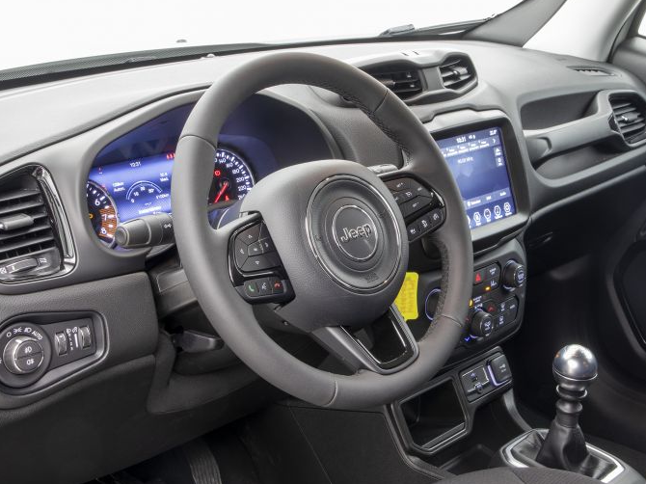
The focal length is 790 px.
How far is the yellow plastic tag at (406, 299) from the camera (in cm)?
161.0
